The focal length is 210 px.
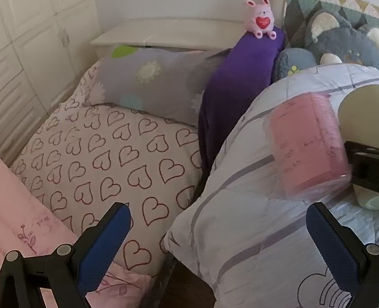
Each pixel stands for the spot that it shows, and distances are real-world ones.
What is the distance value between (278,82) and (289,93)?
3.9 centimetres

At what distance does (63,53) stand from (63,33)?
162 mm

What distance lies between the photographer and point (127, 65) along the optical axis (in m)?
0.927

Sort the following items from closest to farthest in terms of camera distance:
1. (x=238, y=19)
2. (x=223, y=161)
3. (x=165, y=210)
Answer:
(x=223, y=161) → (x=165, y=210) → (x=238, y=19)

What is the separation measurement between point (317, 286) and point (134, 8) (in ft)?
5.692

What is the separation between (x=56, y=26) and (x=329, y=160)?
1766mm

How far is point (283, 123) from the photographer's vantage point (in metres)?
0.173

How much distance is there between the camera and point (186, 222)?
0.807ft

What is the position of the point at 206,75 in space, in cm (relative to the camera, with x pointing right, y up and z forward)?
(6.4, 30.1, 78.2)

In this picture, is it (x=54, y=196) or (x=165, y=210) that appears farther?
(x=54, y=196)

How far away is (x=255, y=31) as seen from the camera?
690mm

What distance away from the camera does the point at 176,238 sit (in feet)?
0.922

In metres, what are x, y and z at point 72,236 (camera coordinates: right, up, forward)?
(-0.304, -0.210, 0.463)

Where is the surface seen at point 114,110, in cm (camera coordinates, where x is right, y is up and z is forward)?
(-35.9, 20.4, 96.6)

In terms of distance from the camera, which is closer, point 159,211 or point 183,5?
point 159,211

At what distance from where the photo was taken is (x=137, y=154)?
0.786m

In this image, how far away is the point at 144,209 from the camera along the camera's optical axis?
650 millimetres

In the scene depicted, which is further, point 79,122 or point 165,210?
point 79,122

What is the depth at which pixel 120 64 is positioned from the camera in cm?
94.5

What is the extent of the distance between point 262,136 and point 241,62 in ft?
1.458

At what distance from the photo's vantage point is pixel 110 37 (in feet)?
3.882

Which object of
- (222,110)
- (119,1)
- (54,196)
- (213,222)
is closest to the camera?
(213,222)

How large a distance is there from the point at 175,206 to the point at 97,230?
22.71 inches
